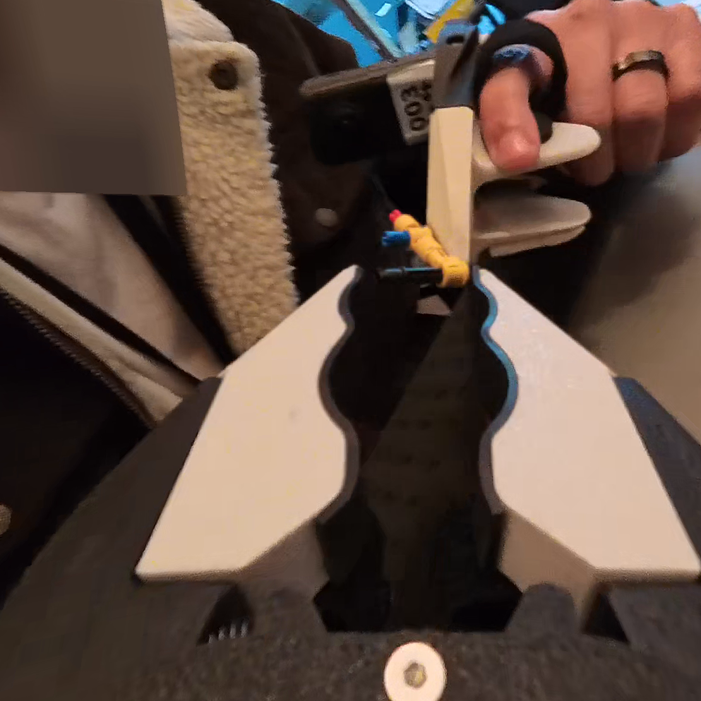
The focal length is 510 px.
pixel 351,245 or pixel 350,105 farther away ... pixel 351,245
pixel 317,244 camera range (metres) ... 0.36
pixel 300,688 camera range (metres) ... 0.05
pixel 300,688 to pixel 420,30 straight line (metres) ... 4.79
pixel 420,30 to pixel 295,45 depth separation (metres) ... 3.62
